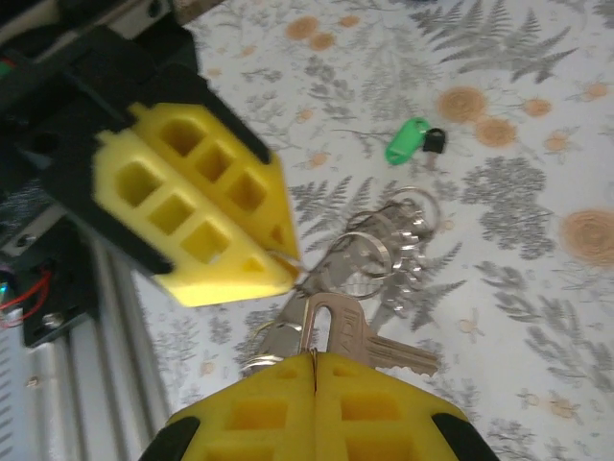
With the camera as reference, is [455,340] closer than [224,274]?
No

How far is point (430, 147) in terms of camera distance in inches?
11.96

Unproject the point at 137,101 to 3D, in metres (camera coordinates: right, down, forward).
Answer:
(-0.047, -0.035, 0.101)

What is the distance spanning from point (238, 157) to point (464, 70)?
30.1 centimetres

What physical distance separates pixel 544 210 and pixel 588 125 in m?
0.08

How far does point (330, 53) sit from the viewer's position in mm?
394

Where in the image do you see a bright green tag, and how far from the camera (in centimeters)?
(408,140), 30.8 centimeters

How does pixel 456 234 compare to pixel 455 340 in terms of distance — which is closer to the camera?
pixel 455 340

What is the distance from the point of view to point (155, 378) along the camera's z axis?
0.28 metres

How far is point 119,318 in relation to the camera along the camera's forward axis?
1.038 ft

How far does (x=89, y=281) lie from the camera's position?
33.1 centimetres

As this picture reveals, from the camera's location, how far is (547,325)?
226mm

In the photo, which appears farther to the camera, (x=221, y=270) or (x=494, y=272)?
(x=494, y=272)

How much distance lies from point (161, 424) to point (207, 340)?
6.6 cm

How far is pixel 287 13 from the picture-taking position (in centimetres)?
44.9

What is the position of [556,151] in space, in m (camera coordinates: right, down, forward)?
(0.183, -0.058, 0.275)

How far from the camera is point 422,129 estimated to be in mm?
310

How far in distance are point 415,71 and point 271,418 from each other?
0.35 m

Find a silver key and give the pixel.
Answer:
[326, 322]

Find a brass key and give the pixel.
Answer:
[398, 357]
